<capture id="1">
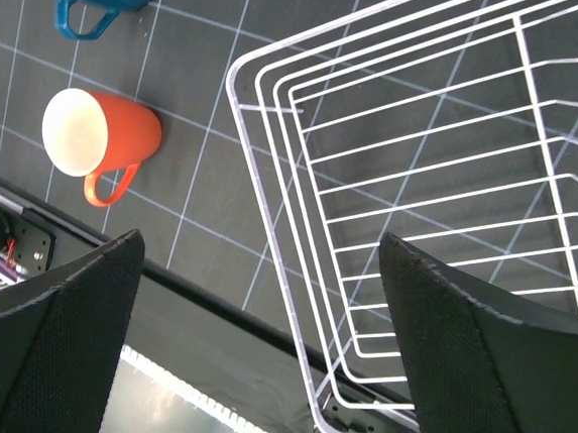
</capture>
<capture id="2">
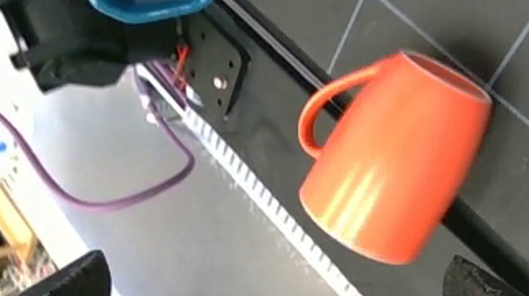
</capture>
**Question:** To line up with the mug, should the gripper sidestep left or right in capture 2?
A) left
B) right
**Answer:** B

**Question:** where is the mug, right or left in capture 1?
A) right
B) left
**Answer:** B

